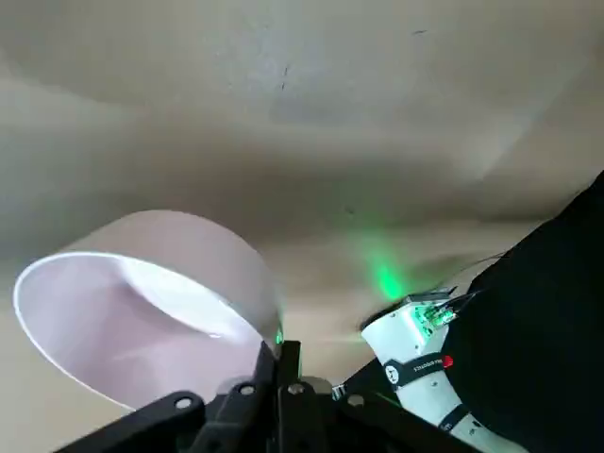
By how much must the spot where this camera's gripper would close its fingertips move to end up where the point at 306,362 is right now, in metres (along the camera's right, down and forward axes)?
(0.016, 0.273, 0.730)

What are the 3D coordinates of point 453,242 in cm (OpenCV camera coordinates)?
(24.7, 2.3, 60.0)

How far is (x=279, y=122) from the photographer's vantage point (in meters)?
0.286

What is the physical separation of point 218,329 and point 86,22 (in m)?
0.185

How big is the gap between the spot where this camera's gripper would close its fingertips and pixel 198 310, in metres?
0.082

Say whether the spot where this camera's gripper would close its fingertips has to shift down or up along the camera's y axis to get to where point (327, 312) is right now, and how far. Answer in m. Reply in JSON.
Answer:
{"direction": "down", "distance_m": 0.098}

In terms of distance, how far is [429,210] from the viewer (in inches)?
19.20

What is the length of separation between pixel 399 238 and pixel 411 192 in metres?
0.105

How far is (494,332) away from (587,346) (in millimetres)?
169

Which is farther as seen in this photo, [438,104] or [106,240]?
[438,104]

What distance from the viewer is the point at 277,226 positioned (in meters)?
0.396

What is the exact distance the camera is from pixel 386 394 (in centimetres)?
102.1

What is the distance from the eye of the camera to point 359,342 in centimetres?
90.6

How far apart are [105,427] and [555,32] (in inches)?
16.06

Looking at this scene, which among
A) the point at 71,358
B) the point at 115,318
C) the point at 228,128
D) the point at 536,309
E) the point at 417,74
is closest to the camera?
the point at 71,358

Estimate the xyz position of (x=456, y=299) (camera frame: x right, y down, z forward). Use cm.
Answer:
(34.3, 16.0, 81.6)

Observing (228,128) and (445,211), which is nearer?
(228,128)

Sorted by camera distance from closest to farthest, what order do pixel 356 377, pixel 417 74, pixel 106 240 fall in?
pixel 106 240
pixel 417 74
pixel 356 377

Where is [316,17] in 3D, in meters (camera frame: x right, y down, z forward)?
(0.009, -0.135, 0.232)

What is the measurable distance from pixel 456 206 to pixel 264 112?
13.16 inches

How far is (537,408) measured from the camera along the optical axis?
0.691m

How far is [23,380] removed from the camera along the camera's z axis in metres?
0.469

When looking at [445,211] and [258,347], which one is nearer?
[258,347]

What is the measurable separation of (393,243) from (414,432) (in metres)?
0.451

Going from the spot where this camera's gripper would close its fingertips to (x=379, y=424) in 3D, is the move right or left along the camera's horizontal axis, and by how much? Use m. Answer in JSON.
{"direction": "right", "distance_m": 0.028}

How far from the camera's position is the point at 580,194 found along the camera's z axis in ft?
2.057

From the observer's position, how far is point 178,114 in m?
0.251
